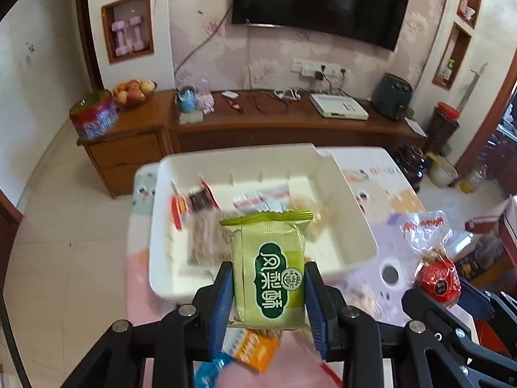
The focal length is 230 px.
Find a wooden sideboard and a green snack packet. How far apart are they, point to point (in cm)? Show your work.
Wooden sideboard: pixel (267, 123), depth ≈ 113.7 cm
Green snack packet: pixel (269, 271), depth ≈ 11.3 cm
Offset in the image plane ≈ 49.0 cm
Depth offset = 113.7 − 11.3 = 102.4 cm
Distance = √(offset in the image plane² + depth offset²) = √(49.0² + 102.4²) = 113.5 cm
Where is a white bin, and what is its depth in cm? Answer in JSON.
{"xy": [355, 234], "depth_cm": 35.2}
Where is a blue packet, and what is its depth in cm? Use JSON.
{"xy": [208, 377], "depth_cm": 23.8}
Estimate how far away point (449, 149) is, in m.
1.473
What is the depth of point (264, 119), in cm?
114.2
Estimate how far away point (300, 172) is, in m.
0.468
